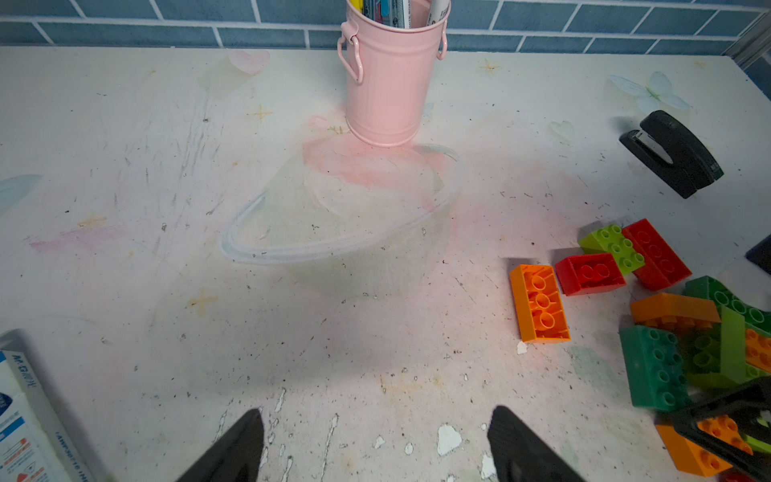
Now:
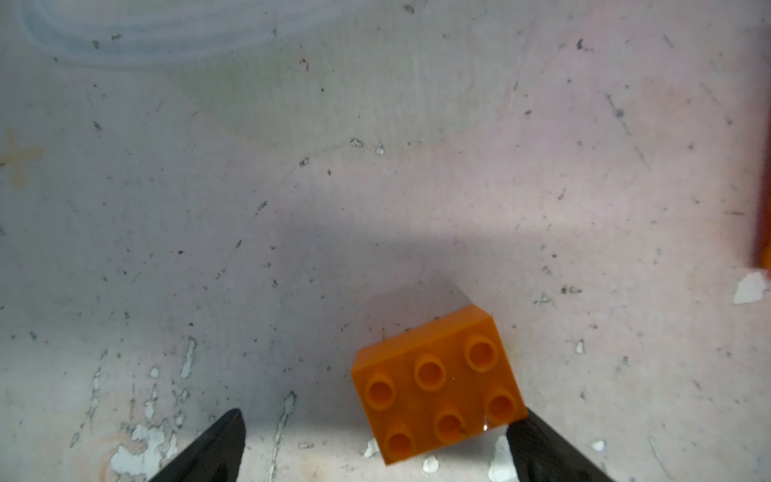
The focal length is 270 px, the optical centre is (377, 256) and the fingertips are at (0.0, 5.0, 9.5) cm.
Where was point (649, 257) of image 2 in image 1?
[483, 336]
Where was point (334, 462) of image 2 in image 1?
[359, 454]
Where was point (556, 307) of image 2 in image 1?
[453, 359]
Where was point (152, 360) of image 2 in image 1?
[259, 403]
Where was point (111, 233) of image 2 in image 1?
[246, 335]
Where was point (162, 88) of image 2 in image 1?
[282, 272]
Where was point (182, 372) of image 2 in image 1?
[276, 408]
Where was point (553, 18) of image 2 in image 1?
[433, 253]
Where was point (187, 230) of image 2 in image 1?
[287, 332]
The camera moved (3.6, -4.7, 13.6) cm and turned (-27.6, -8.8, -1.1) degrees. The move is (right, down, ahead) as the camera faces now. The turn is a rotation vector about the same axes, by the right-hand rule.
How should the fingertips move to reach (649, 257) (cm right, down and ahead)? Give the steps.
Match in image 1: (483, 336)
Lens distortion: small
With the camera's turn undone = (483, 336) rotated by (27.6, 8.8, 1.1) degrees = (531, 206)
Shift in x = 531 − 649 = -118 px
Pixels from centre = 531 − 377 = 154 px
Depth = (focal length × move right − pixels from centre × move ahead) ÷ shift = (270 × 3.6 − 154 × 13.6) ÷ (-118) = (972 − 2094.4) ÷ (-118) = -1122.4 ÷ (-118) = 9.5 cm
Right of the camera = (x − centre x) × depth ÷ focal length = (649 − 377) × 9.5 ÷ 270 = 9.6 cm
Down from the camera = (y − centre y) × depth ÷ focal length = (257 − 256) × 9.5 ÷ 270 = 0.0 cm
Offset = (right, down, depth) − fingertips = (9.6, 0.0, 9.5) − (0.0, 5.0, 9.5) = (9.6, -5.0, 0.0) cm
If I closed now, would that point be between the fingertips? no
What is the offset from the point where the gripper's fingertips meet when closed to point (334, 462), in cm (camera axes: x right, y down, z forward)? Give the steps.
Match in image 1: (359, 454)
Lens distortion: small
With the camera's turn undone = (359, 454) rotated by (27.6, 8.8, 1.1) degrees = (399, 297)
Shift in y = 297 − 462 = -165 px
Pixels from centre = 297 − 256 = 41 px
Depth = (focal length × move down − pixels from centre × move ahead) ÷ shift = (270 × (-4.7) − 41 × 13.6) ÷ (-165) = (-1269 − 557.6) ÷ (-165) = -1826.6 ÷ (-165) = 11.1 cm
Right of the camera ≈ -1.7 cm
Down from the camera ≈ 7.9 cm
Offset = (right, down, depth) − fingertips = (-1.7, 7.9, 11.1) − (0.0, 5.0, 9.5) = (-1.7, 2.9, 1.6) cm
If I closed now, would that point be between the fingertips? no
